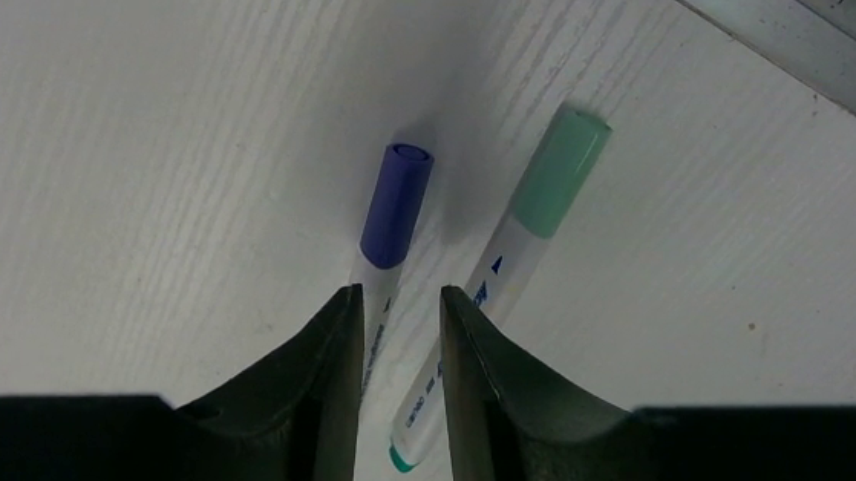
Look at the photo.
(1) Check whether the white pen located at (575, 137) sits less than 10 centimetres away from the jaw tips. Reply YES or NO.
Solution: YES
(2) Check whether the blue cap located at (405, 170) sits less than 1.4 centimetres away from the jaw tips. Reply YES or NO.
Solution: NO
